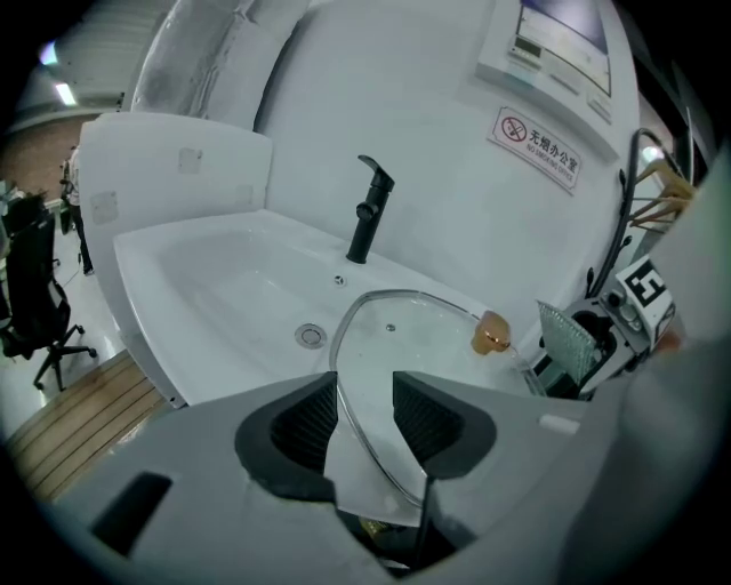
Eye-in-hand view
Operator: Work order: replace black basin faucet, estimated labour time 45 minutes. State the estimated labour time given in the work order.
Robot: 45 minutes
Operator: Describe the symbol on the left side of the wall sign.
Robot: A crossed-out cigarette in a red circle
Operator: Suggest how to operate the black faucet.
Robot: Gently move the lever on top
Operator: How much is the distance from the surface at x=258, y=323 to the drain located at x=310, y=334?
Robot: 4.0 inches.
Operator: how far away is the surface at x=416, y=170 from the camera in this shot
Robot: 13.9 inches.
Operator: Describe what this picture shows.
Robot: A wide-angle view past a gripper's jaws shows a white sink with a black faucet, a no-smoking sign on the wall behind it, and an office chair off to the left.
